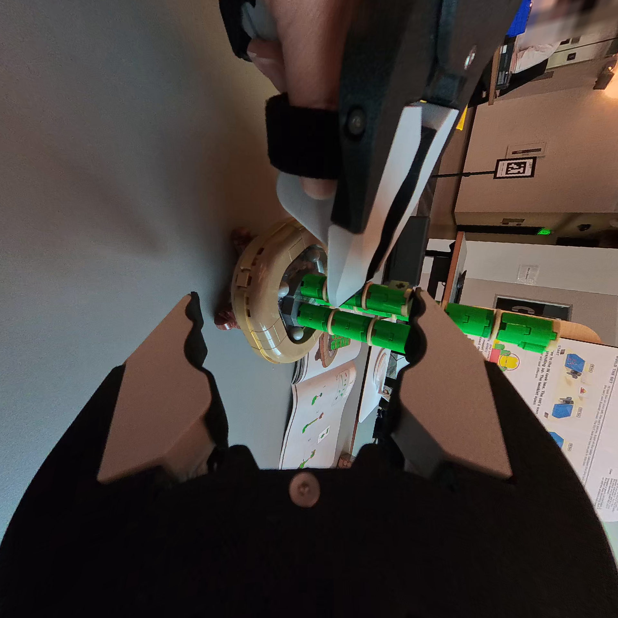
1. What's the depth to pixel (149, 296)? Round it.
14 cm.
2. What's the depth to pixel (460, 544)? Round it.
4 cm.
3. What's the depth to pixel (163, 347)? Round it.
9 cm.
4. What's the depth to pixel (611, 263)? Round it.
326 cm.
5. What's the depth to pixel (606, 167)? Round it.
497 cm.
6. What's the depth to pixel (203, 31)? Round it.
14 cm.
